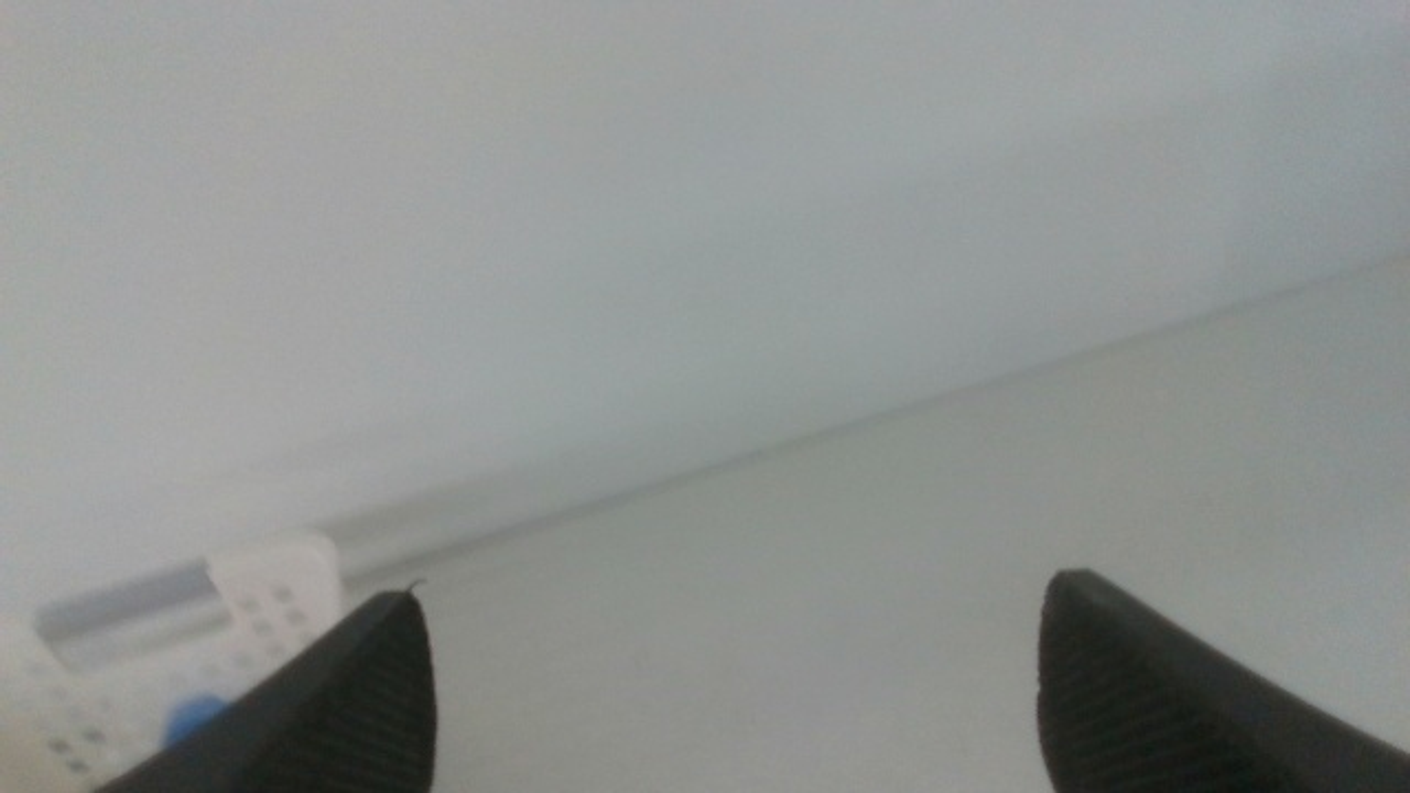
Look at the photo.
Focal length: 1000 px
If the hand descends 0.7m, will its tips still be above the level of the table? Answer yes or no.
no

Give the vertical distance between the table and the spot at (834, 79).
0.244m

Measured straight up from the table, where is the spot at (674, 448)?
0.032m

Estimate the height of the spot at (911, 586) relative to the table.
0.000m

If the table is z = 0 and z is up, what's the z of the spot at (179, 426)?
0.151m

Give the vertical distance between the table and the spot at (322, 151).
0.272m

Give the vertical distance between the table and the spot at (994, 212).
0.139m

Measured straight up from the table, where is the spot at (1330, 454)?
0.000m

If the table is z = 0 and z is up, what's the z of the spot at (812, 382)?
0.051m

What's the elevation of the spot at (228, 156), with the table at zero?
0.279m

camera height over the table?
0.457m

